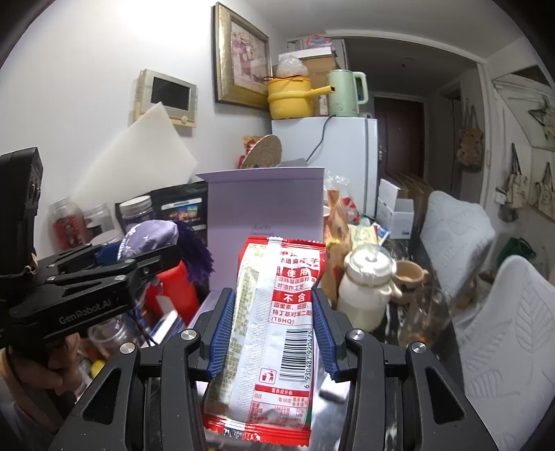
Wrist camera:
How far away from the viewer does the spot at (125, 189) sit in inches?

approx. 16.1 inches

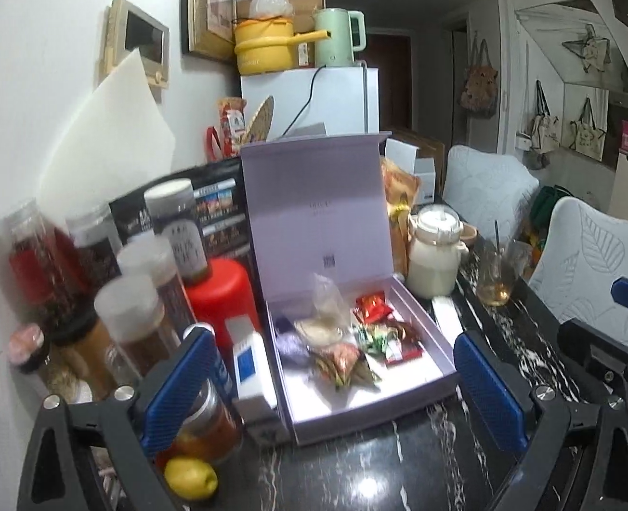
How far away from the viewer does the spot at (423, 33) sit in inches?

approx. 107.1 inches

